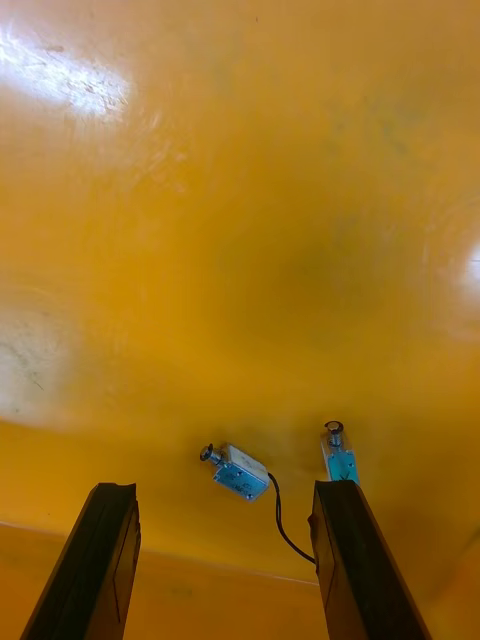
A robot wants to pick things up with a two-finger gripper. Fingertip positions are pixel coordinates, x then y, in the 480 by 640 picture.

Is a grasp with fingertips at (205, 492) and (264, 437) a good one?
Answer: Yes

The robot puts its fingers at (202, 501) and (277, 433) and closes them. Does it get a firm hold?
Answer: Yes

